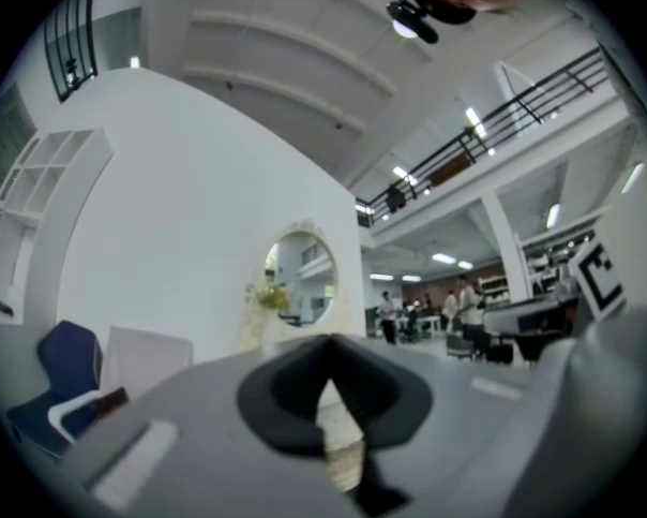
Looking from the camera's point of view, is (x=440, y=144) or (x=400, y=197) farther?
(x=440, y=144)

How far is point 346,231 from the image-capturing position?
1.20 meters

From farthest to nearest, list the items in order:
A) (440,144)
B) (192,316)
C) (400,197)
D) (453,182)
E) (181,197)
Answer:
(440,144)
(400,197)
(453,182)
(181,197)
(192,316)

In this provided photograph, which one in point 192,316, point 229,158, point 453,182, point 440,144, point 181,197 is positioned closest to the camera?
point 192,316

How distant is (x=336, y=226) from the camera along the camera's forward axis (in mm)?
1155

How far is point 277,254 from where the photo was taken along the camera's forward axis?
0.88 m

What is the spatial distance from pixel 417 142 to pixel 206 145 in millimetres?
5578

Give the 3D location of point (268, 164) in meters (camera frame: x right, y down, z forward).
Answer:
(-0.389, -0.660, 1.001)

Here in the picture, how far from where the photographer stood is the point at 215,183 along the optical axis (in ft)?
2.59

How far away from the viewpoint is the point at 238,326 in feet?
2.27

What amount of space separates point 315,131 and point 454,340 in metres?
6.08

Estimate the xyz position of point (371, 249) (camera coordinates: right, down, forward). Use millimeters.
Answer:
(1112, -224, 3656)

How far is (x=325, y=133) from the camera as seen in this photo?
4.18 m

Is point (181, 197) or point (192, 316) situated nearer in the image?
point (192, 316)

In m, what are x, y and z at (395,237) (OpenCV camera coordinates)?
(1.446, -0.427, 3.035)

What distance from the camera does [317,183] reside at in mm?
1185

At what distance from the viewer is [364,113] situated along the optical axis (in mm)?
3604

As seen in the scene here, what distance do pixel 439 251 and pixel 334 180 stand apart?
14.995ft

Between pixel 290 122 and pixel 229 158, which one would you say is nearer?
pixel 229 158

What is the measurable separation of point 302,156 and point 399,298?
6839 millimetres

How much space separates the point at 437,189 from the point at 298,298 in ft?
9.04

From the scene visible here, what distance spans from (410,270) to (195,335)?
677.5 cm

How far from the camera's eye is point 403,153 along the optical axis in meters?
4.34
